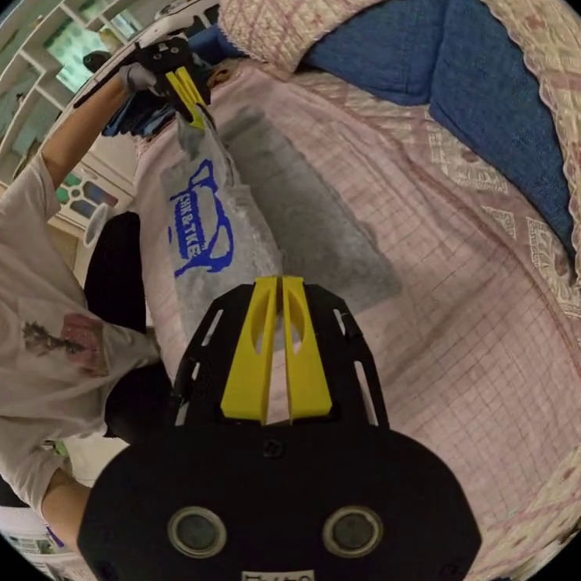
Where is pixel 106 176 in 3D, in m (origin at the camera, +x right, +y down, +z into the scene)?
(-1.705, -1.036, 1.409)

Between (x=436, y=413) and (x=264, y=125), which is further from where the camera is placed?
(x=264, y=125)

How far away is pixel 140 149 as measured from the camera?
0.694m

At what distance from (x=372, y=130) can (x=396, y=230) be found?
0.219m

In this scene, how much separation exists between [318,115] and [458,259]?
39.9cm

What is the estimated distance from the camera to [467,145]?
0.261 m

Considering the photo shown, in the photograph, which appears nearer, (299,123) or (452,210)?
(452,210)

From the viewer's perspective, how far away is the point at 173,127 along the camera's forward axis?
60.2cm

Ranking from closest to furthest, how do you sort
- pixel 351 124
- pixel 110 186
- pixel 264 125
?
pixel 351 124
pixel 264 125
pixel 110 186

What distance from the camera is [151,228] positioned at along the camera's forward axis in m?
0.475

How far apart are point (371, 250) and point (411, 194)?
0.362ft

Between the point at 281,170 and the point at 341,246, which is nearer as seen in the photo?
the point at 341,246

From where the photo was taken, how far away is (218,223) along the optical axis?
1.248ft

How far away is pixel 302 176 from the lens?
0.350 meters

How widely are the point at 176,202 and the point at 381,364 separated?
20.78 inches

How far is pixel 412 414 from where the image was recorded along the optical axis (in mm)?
225

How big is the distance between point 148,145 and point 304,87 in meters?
0.657

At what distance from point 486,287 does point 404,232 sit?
0.456ft

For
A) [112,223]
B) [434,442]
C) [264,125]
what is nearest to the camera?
[434,442]

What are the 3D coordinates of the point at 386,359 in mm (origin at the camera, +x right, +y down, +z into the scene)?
(121, 88, 253)

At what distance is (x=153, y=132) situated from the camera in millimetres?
681

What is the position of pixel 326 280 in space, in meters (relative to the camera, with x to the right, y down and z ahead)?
(0.050, -0.014, 0.300)

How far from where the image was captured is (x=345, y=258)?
298 mm
